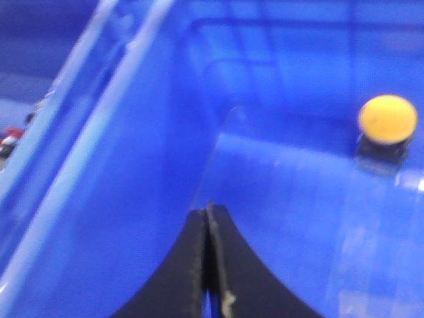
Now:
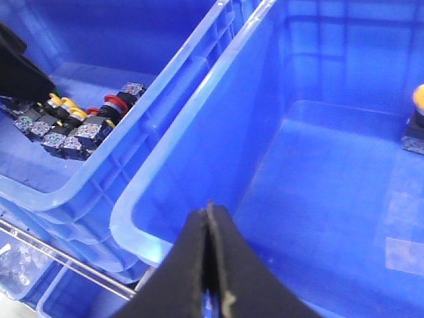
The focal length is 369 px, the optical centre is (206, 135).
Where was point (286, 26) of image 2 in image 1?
[194, 33]
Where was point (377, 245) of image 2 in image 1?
[329, 307]
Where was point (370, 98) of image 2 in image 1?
[316, 103]
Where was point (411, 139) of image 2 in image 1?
[365, 159]
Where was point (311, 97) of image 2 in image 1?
[249, 102]
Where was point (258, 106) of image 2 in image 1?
[174, 142]
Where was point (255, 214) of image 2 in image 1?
hidden
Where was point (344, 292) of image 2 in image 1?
out of view
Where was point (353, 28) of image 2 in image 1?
[278, 31]
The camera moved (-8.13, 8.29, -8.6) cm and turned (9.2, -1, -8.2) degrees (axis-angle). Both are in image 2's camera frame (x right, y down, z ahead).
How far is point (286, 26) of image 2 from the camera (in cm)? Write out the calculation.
Match in image 1: (194, 33)
Lens distortion: small
Without the rotation = (194, 33) rotated by (-9.2, 1, 8.2) degrees = (211, 94)
Shift in x = 211 − 286 = -75 px
Pixels from centre = 211 − 206 = 5 px
Depth = (focal length × move right − pixels from centre × move ahead) ÷ shift = (369 × (-8.13) − 5 × (-8.6)) ÷ (-75) = (-2999.97 − (-43)) ÷ (-75) = -2956.97 ÷ (-75) = 39.4 cm
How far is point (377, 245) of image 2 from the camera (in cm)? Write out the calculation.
Match in image 1: (329, 307)
Lens distortion: small
Without the rotation = (329, 307) rotated by (-9.2, 1, 8.2) degrees = (316, 406)
Shift in y = 406 − 245 = 161 px
Pixels from centre = 406 − 135 = 271 px
Depth = (focal length × move down − pixels from centre × move ahead) ÷ shift = (369 × 8.29 − 271 × (-8.6)) ÷ 161 = (3059.01 − (-2330.6)) ÷ 161 = 5389.61 ÷ 161 = 33.5 cm
